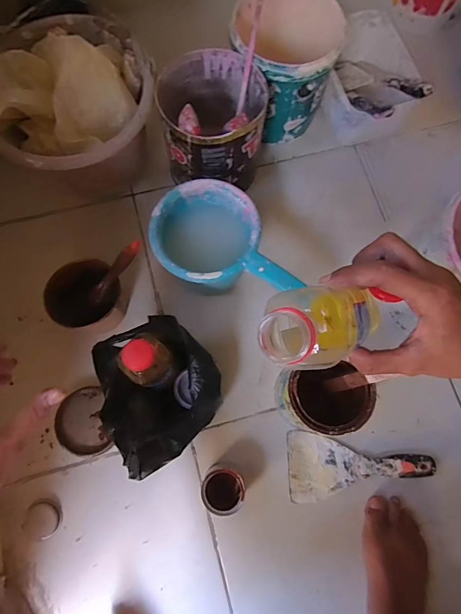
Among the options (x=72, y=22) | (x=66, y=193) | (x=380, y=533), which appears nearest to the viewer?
(x=380, y=533)

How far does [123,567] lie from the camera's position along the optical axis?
49.2cm

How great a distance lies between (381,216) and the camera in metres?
0.642

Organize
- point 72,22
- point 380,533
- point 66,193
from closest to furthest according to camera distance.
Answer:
point 380,533, point 72,22, point 66,193

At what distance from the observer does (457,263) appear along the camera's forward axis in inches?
16.36

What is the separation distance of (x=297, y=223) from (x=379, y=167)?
0.187m

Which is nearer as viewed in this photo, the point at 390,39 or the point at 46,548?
the point at 46,548

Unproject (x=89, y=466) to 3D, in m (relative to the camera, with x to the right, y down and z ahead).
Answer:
(-0.201, 0.228, 0.523)

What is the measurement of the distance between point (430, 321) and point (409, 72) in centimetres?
57.1

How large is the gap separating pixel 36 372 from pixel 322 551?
1.634ft

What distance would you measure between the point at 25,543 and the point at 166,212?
487 mm

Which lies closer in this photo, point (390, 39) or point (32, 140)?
point (32, 140)

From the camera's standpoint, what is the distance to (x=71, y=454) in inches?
20.65

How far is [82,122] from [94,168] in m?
0.126

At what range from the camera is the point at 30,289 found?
1.958 feet

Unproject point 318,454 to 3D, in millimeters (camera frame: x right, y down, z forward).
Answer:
(126, 213, 530)

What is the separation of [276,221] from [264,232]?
27 millimetres

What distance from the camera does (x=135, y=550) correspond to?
49.7 cm

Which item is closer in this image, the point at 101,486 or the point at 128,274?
the point at 101,486

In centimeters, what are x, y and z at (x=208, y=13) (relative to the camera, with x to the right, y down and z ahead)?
(-5.2, -67.9, 87.8)

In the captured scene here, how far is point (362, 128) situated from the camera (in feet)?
2.034

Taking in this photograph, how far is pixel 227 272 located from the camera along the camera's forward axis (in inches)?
18.73

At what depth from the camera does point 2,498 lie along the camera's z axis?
50.7 cm
